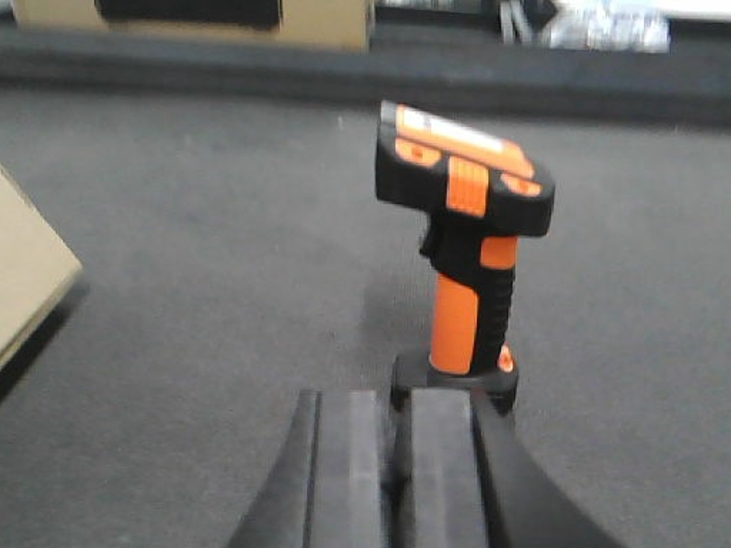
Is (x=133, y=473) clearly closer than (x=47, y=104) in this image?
Yes

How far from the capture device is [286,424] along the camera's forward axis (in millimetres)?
437

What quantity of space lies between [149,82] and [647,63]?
2.223 ft

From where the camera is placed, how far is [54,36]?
3.167ft

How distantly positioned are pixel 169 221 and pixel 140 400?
24.8 centimetres

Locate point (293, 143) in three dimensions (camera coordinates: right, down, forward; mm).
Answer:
(-86, -156, 841)

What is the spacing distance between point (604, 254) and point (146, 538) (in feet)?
1.443

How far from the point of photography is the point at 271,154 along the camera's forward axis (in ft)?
2.655

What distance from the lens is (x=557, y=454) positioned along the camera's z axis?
41.7cm

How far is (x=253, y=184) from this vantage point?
28.98 inches

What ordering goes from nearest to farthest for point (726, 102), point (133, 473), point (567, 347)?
point (133, 473), point (567, 347), point (726, 102)

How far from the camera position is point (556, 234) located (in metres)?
0.652

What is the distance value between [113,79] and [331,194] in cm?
46.2

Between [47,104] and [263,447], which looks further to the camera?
[47,104]

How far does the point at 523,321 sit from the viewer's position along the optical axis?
1.750 feet

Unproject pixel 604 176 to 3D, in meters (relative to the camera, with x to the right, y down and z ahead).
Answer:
(0.266, -0.109, 0.773)

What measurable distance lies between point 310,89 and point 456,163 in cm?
65.5

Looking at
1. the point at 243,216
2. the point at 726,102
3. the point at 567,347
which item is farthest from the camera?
the point at 726,102

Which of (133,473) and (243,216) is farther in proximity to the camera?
(243,216)

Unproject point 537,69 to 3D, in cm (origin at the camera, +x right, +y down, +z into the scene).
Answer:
(23.0, -27.4, 92.8)

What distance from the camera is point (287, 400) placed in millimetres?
456

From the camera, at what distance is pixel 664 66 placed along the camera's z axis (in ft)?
2.987
